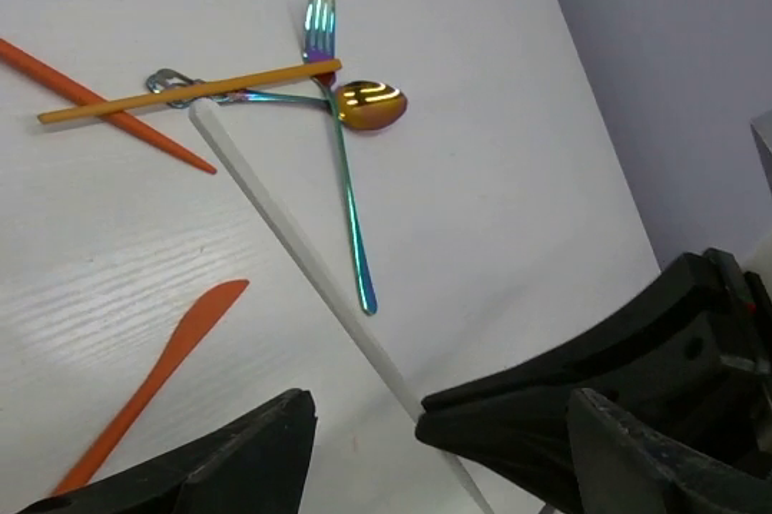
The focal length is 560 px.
Is pulling the gold spoon at pixel (367,105) to the right in the photo a way to move it away from the white stick at pixel (205,112)? -> yes
If this shot were displayed mirrored, like a selfie preview, is the orange stick at pixel (23,62) on the left or right of the gold spoon at pixel (367,105)? -> right
To help a person at the camera spot the orange stick at pixel (23,62), should I tell them it's right or left of the white stick at pixel (205,112)? -> left
With two side-by-side cameras at this spot, which would have the smaller pixel offset between views: the orange stick at pixel (23,62) or the gold spoon at pixel (367,105)? -> the gold spoon
When rendering a z-buffer whose values increase with distance from the camera, which has the smaller value, the orange stick at pixel (23,62) or the gold spoon at pixel (367,105)? -> the orange stick
